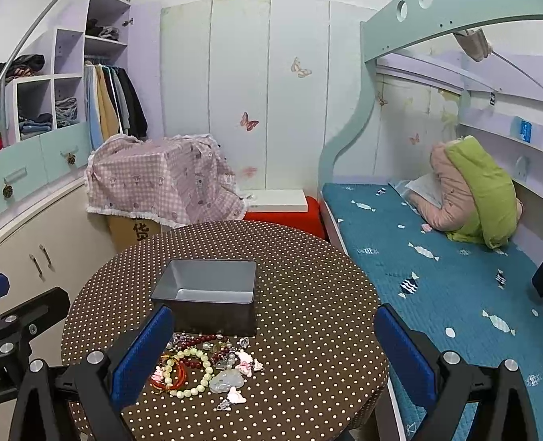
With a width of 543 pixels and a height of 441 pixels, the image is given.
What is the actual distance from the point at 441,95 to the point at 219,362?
2108 millimetres

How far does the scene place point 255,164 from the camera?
172.6 centimetres

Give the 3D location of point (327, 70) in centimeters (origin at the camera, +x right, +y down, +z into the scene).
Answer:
(37.0, -101.1, 141.3)

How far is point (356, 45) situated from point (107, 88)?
62.98 inches

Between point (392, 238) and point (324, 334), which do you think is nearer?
point (324, 334)

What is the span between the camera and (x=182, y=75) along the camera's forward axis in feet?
4.663

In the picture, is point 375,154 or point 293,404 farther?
point 375,154

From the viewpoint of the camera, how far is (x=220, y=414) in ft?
0.689

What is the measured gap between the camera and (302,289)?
0.410m

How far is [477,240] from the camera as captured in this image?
0.992 meters

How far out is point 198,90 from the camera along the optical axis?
4.848 feet

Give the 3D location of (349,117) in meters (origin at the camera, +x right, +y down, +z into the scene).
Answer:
(0.532, -0.721, 1.550)

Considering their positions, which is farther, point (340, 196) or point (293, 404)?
point (340, 196)

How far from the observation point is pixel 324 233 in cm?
157.0

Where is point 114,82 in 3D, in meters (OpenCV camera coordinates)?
(-0.962, -0.870, 1.124)

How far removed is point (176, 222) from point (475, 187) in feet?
4.799

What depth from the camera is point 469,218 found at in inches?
37.91

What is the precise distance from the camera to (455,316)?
0.627 metres

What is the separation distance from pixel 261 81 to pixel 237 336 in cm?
158.2

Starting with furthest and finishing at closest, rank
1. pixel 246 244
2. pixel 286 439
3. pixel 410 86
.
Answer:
1. pixel 410 86
2. pixel 246 244
3. pixel 286 439

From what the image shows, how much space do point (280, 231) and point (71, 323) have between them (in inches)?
19.66

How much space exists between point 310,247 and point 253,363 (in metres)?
0.302

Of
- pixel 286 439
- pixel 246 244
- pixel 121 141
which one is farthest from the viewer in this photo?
pixel 121 141
